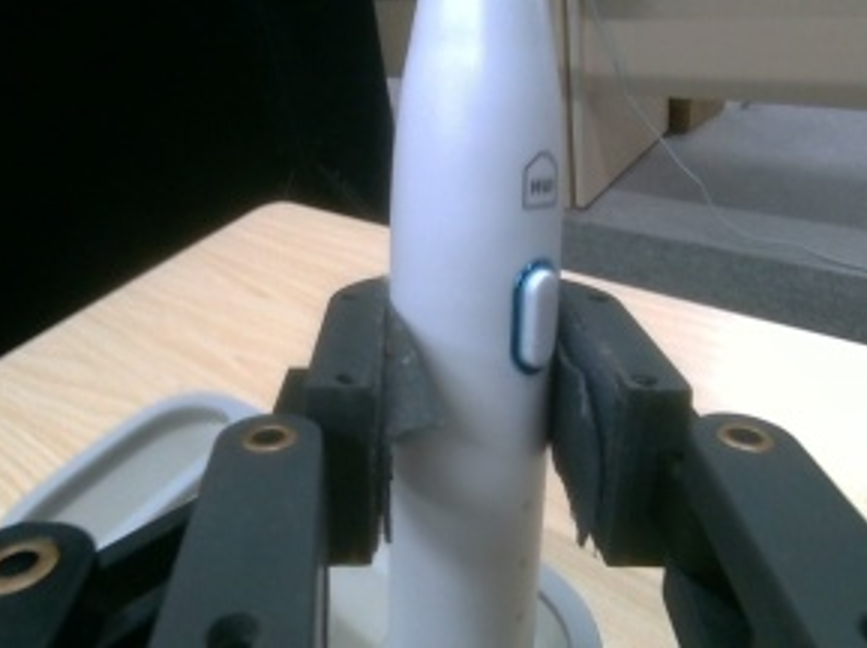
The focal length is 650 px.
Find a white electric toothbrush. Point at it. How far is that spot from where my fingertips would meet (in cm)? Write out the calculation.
Where the fingertips would meet: at (457, 338), depth: about 11.2 cm
White electric toothbrush: at (475, 211), depth: about 8.5 cm
Ahead = object depth - fingertip depth = 8.5 - 11.2 = -2.7 cm
Right of the fingertips: about 0.0 cm
Down from the fingertips: about -1.8 cm
Total distance = sqrt(ahead^2 + right^2 + down^2) = sqrt((-2.7)^2 + 0.0^2 + (-1.8)^2) = 3.2 cm
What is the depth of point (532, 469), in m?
0.095
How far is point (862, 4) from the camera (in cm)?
113.7
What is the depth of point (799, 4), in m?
1.189
